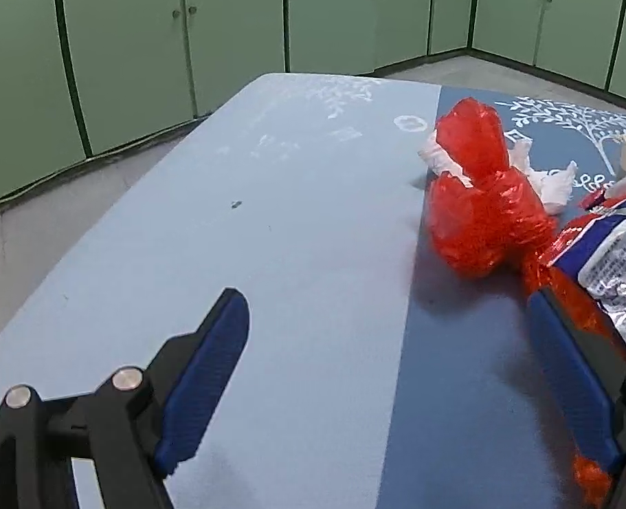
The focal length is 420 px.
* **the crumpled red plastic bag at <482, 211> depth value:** 20.6cm
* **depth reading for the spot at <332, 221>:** 28.3cm
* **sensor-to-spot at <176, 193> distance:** 32.1cm
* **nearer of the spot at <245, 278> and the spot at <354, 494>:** The spot at <354, 494>
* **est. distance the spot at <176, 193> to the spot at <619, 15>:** 229.9cm
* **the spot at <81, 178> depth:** 137.2cm
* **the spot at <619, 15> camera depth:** 146.6cm
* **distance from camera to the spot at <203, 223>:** 29.0cm
